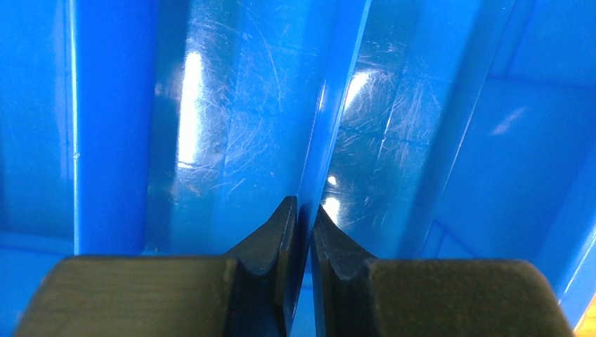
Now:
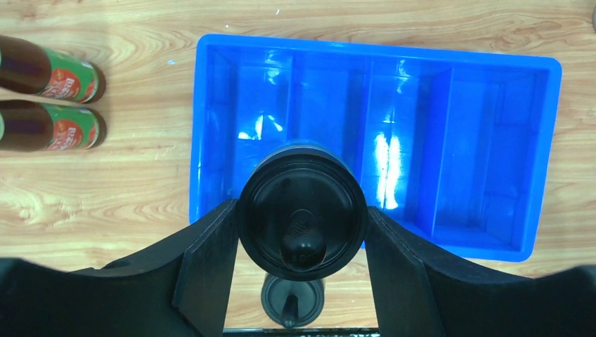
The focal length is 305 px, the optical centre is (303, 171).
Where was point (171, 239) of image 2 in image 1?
on the gripper
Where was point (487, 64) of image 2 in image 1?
out of view
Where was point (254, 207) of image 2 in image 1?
moved
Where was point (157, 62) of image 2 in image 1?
out of view
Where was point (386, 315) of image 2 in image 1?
on the gripper
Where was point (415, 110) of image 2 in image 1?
[319, 40]
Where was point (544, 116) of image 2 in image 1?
out of view
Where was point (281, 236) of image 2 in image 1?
moved
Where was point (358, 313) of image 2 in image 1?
out of view
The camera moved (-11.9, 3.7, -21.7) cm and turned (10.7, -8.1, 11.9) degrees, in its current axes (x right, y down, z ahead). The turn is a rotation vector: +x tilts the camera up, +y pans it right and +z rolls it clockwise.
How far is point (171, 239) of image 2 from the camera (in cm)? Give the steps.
Same point in image 1: it moves with the camera, so can't triangulate
Depth ≈ 9.6 cm
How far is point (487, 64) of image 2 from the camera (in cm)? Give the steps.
Same point in image 1: out of view, so can't triangulate
Depth ≈ 28.4 cm
